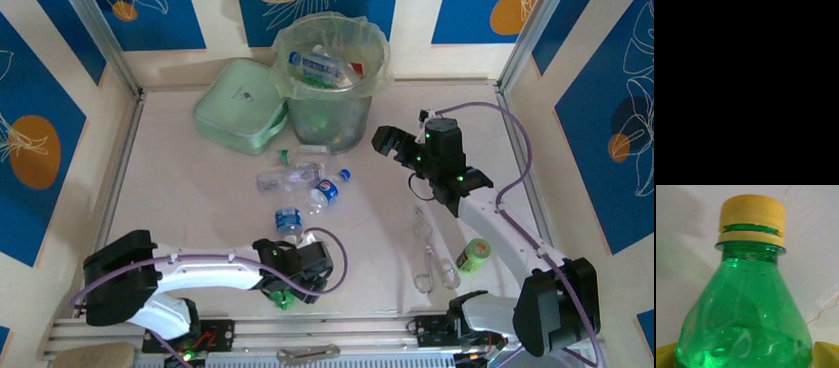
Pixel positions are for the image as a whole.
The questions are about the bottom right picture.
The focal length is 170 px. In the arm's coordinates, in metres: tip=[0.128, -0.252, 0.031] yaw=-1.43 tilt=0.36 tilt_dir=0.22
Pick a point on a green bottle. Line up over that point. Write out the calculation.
Green bottle: pixel (743, 327)
Spot straight below the gripper: (749, 340)
Error right in the picture ≈ -0.001 m
Error up in the picture ≈ 0.023 m
Picture right, in the arm's axes = (cos(yaw), sin(yaw)) = (cos(-1.43), sin(-1.43)) = (0.140, -0.990)
Picture up, in the arm's axes = (-sin(yaw), cos(yaw)) = (0.990, 0.140)
Move = error right × picture right + error up × picture up = -0.001 × (0.140, -0.990) + 0.023 × (0.990, 0.140) = (0.023, 0.004) m
Target = tip + move = (0.128, -0.252) + (0.023, 0.004) = (0.151, -0.248) m
Distance to move = √(0.023² + 0.004²) = 0.023 m
Lined up before the move (within 0.02 m)? 0.023 ≥ 0.02, so no
